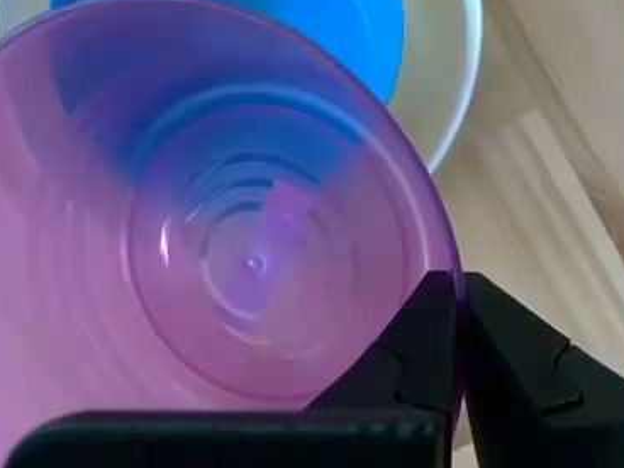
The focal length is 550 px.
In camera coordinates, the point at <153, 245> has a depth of 14.5 cm.
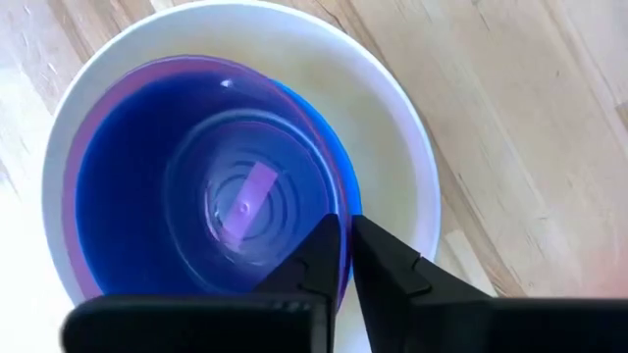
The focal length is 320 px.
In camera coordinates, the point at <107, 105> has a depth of 11.9 cm.
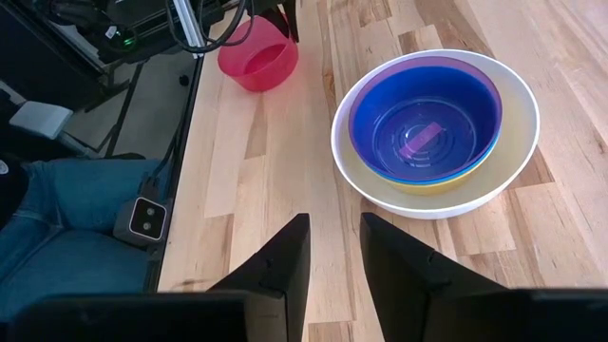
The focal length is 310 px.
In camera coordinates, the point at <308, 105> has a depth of 39.4 cm.
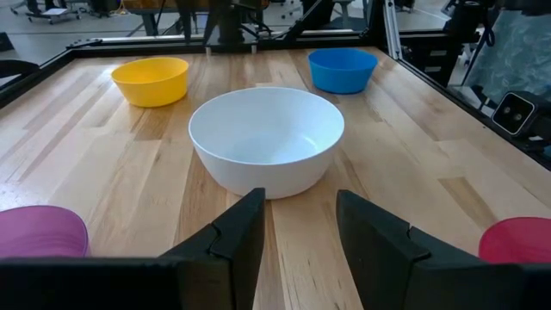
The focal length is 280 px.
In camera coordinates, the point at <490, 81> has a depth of 215.0 cm.
